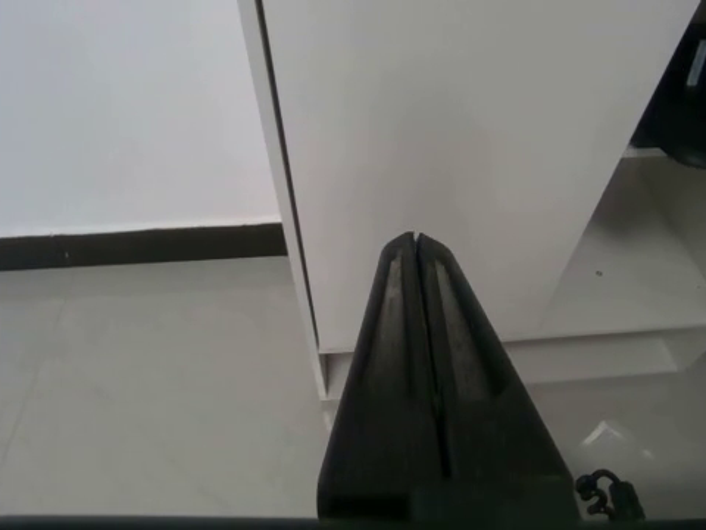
(1) Identify whichever of pixel 350,39 and pixel 703,502 lies farther from the camera.
Solution: pixel 703,502
(2) Depth of pixel 121,64 from the viewer?
Solution: approximately 588 mm
(3) Need depth of pixel 181,108 from the camera.
Solution: approximately 632 mm
(4) From where this photo was taken, how far away is pixel 634,488?
Solution: approximately 614 mm
(5) How far do you reckon pixel 652,34 is from pixel 540,69?
Solution: approximately 71 mm
(6) What depth would a depth sensor at the camera report for pixel 652,34?
Solution: approximately 293 mm
